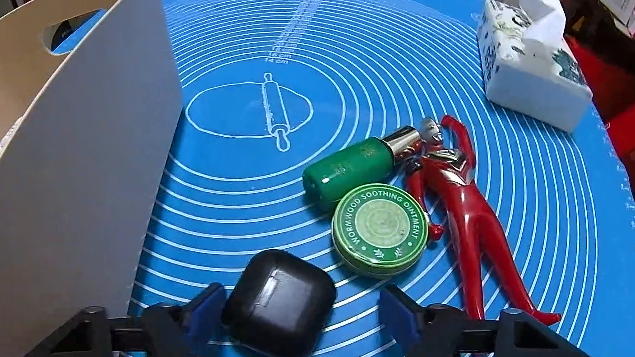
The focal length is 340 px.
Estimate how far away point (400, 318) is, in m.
0.11
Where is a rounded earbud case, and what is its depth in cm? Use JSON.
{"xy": [279, 304], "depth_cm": 14.2}
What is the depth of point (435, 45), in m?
0.29
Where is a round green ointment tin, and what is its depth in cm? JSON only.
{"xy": [379, 231], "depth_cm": 16.5}
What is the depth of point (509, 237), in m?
0.18
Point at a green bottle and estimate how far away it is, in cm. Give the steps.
Location: (352, 169)
Opposite edges: (353, 144), (373, 183)
Size in pixels = sqrt((373 - 353)^2 + (183 - 144)^2) = 44 px
Actual size: about 2.5 cm
Distance = focal length * actual size / size in pixels = 340 * 2.5 / 44 = 19.3 cm
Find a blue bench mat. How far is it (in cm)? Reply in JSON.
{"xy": [352, 45], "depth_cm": 28.7}
